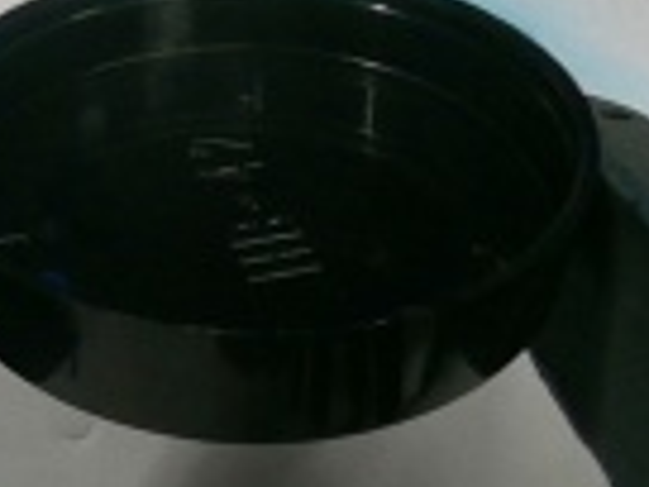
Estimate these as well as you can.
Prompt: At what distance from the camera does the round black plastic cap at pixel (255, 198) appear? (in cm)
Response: It's roughly 9.0 cm from the lens.

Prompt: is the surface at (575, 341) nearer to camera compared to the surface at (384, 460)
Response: yes

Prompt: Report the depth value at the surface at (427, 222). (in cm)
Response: 8.9 cm from the camera.

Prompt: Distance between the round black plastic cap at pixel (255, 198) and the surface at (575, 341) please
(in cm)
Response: 2.9 cm

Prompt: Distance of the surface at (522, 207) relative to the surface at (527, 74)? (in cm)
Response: 1.1 cm

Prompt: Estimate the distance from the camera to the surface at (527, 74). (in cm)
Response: Roughly 8.9 cm from the viewpoint.

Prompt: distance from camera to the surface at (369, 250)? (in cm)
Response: The depth is 8.6 cm.

